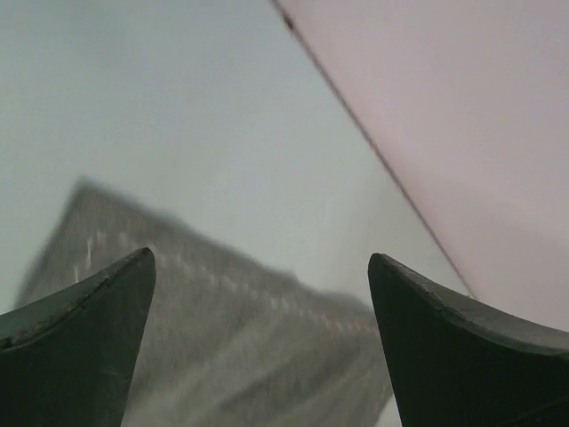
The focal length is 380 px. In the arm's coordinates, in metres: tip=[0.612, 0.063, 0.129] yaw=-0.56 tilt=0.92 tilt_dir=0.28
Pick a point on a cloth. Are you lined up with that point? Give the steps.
Cloth: at (261, 355)
Spot straight below the gripper: (145, 213)
Error right in the image: about 0.095 m
Error up in the image: about -0.141 m
Image right, in the arm's axes = (cos(yaw), sin(yaw)) = (cos(-0.56), sin(-0.56)) = (0.847, -0.531)
Image up, in the arm's axes = (-sin(yaw), cos(yaw)) = (0.531, 0.847)
Move = error right * image right + error up * image up = 0.095 * (0.847, -0.531) + (-0.141) * (0.531, 0.847) = (0.006, -0.170) m
Target = tip + move = (0.612, 0.063) + (0.006, -0.170) = (0.618, -0.107) m
Length of the move = sqrt(0.006^2 + (-0.170)^2) = 0.170 m
Lined up (within 0.02 m)? 0.170 >= 0.02, so no
